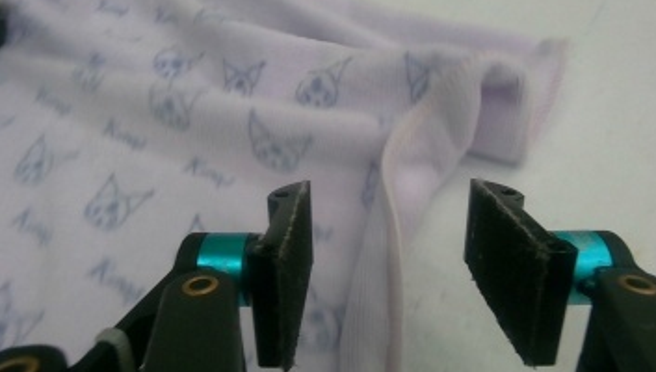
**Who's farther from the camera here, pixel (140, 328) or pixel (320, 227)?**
That would be pixel (320, 227).

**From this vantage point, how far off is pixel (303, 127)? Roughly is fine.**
Roughly 0.18 m from the viewpoint.

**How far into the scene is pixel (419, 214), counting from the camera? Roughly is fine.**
Approximately 0.16 m.

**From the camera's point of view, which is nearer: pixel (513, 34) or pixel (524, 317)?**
The nearer one is pixel (524, 317).

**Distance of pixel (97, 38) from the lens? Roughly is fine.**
It's about 0.25 m away.

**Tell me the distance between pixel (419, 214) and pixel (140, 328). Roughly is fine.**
My estimate is 0.12 m.

